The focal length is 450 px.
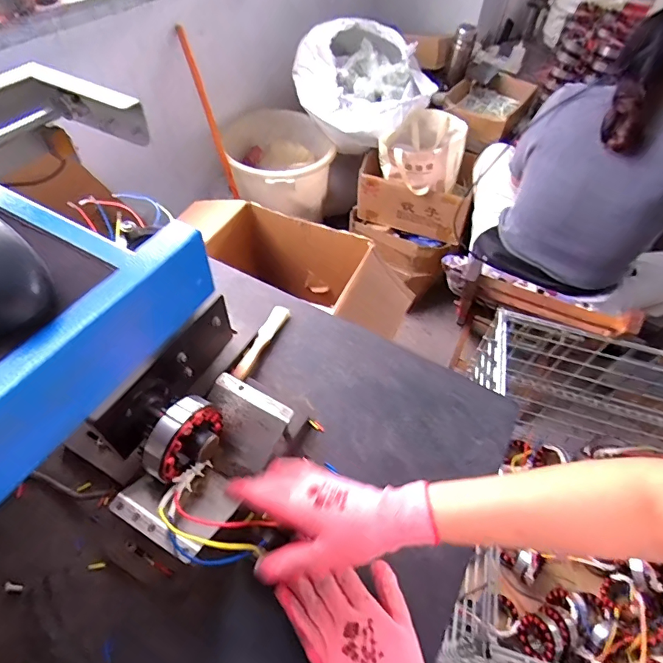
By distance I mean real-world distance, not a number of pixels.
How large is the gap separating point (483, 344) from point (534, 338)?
113 mm

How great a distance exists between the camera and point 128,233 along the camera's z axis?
1.421ft

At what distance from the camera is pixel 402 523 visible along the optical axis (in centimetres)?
36.7

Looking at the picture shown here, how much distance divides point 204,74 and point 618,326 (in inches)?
56.70

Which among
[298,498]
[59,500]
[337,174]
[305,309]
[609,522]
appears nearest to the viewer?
[609,522]

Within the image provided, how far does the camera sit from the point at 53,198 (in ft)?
3.794

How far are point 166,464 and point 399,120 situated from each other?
4.181 ft

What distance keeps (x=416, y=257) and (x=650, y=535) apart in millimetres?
1239

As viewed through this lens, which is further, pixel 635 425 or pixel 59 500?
pixel 635 425

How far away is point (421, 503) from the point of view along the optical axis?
0.372 m

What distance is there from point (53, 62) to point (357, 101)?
796mm

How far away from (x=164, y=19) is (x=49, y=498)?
124.9cm

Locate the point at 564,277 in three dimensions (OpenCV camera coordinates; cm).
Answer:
(55.7, -13.0, 105.8)

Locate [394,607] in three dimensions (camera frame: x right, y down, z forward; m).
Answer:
(0.059, 0.261, 0.425)

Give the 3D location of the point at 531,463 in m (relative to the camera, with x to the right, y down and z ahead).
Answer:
(0.528, 0.348, 1.175)

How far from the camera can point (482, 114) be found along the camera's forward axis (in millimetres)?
1420

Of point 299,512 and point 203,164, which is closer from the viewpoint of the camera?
point 299,512

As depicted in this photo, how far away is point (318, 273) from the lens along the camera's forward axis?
4.476 ft

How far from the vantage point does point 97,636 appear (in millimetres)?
426

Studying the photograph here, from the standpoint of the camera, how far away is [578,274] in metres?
1.042

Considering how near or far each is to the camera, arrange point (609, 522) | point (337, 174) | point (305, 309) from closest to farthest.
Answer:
point (609, 522) → point (305, 309) → point (337, 174)

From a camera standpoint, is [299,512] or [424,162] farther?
[424,162]

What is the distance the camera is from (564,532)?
0.348 meters
